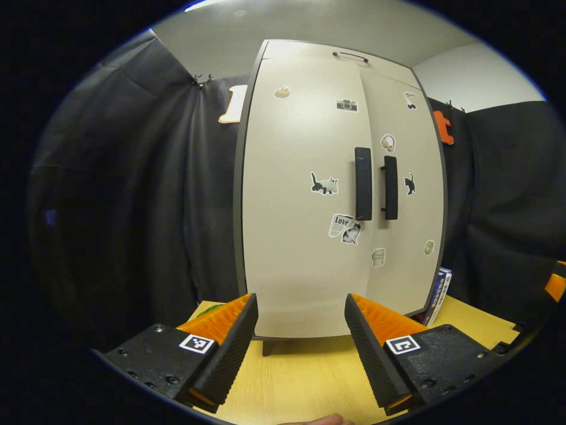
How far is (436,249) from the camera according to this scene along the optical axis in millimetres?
329

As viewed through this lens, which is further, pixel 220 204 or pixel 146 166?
pixel 220 204

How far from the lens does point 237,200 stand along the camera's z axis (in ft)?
1.005

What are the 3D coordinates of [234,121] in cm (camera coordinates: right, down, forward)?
(-23.0, -46.6, 75.1)

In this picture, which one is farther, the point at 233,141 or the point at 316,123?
the point at 233,141

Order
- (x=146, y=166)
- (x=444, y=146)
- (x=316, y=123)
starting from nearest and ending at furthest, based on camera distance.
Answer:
1. (x=316, y=123)
2. (x=146, y=166)
3. (x=444, y=146)

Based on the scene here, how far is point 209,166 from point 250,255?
627mm

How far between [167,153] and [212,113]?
1.081ft

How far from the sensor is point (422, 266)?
330mm

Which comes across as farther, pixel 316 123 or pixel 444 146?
pixel 444 146

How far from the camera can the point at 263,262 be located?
30.1 centimetres

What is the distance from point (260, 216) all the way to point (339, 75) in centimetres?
37.7

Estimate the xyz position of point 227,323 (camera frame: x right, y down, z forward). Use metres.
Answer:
(-0.035, 0.074, 0.090)

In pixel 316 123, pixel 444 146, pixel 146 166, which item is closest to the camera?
pixel 316 123

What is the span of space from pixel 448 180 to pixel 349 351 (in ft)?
3.276

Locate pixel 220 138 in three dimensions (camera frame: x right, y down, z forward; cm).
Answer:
(-29.0, -37.9, 76.5)

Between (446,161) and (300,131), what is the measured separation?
3.080ft

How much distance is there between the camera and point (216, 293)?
79.3 centimetres

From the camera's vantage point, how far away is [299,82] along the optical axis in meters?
0.295

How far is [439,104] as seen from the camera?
69.4cm

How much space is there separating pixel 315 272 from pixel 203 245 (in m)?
0.643

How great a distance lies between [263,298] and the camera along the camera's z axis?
30.2 cm

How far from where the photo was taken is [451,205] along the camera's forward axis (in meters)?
0.698
